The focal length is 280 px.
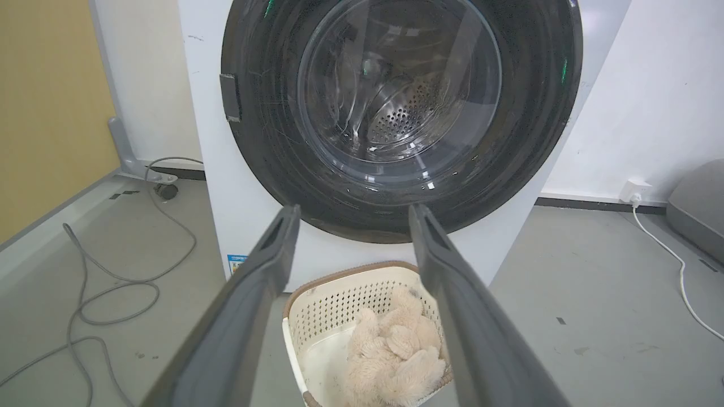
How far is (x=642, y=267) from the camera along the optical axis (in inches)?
35.67

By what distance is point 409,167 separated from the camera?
1.730 ft

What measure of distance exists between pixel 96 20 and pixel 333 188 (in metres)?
0.933

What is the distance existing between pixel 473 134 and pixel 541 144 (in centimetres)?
10.2

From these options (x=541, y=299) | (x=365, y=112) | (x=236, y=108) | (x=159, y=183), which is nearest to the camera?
(x=236, y=108)

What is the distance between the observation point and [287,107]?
41.7cm

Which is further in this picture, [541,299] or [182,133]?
[182,133]

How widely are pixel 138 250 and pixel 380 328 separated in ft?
2.265

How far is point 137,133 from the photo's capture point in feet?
3.140

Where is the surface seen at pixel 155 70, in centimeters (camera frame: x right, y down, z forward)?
(-65.0, -40.6, 85.4)

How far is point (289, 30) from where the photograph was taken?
35.4cm

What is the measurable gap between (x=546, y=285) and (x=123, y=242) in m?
1.224

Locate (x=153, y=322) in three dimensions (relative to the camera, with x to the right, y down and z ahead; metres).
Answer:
(-0.443, 0.268, 0.577)

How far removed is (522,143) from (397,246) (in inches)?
11.62

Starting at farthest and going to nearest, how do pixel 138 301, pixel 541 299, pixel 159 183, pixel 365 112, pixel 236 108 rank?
pixel 159 183 → pixel 541 299 → pixel 138 301 → pixel 365 112 → pixel 236 108

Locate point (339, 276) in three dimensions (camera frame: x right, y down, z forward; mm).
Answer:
(-41, 156, 546)

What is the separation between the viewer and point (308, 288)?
0.514 meters

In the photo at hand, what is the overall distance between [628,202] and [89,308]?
190.3 centimetres

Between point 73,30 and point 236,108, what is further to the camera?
point 73,30

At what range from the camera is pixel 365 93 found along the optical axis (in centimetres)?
45.9

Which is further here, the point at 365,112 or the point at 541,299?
the point at 541,299

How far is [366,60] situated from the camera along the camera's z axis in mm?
429

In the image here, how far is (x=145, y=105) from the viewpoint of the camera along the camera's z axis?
0.910m
